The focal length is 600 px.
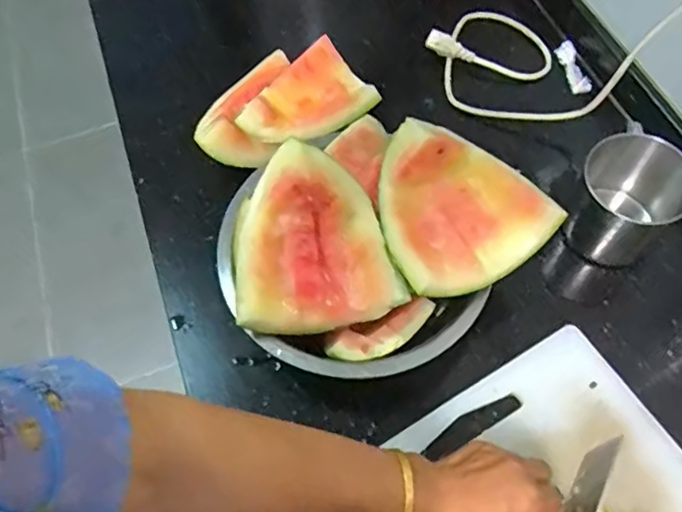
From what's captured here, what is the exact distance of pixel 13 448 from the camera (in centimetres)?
23.2

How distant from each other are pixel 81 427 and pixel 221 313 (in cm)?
36.6

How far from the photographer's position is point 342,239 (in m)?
0.56

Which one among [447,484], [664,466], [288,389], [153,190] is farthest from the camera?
[153,190]

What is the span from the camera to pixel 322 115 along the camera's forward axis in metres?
0.68

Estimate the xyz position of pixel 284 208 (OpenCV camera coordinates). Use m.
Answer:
(-0.052, -0.043, 0.546)

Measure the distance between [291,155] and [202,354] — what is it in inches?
9.19

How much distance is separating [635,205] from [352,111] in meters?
0.33

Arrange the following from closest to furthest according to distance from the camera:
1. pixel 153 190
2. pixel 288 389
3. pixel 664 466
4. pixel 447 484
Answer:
1. pixel 447 484
2. pixel 664 466
3. pixel 288 389
4. pixel 153 190

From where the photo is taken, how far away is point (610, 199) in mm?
652

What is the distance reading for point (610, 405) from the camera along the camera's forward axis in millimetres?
549

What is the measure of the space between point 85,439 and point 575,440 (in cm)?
43.5

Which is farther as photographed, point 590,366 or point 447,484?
point 590,366

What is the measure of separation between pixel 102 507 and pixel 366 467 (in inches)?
7.57

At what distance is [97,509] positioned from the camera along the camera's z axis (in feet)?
0.86

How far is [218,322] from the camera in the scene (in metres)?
0.63

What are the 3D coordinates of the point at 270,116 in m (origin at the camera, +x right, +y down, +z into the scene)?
(-0.078, -0.155, 0.662)

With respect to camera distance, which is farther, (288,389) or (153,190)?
(153,190)

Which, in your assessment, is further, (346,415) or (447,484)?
(346,415)

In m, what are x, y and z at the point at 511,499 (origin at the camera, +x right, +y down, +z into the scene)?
(0.126, 0.180, 0.440)

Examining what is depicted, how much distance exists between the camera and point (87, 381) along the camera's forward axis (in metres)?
0.29

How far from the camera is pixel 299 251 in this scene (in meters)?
0.55

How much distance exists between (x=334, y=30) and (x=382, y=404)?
1.940ft
